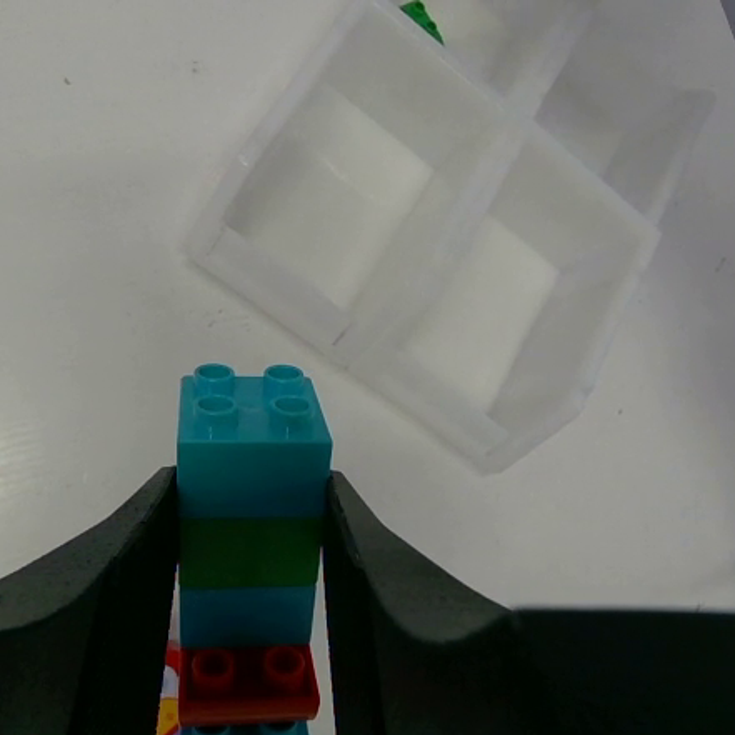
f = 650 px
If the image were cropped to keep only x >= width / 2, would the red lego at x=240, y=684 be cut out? yes
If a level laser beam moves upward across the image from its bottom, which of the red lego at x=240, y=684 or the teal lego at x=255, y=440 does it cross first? the red lego
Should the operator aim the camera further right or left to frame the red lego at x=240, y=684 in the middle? left
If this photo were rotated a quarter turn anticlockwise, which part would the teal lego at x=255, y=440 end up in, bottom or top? bottom
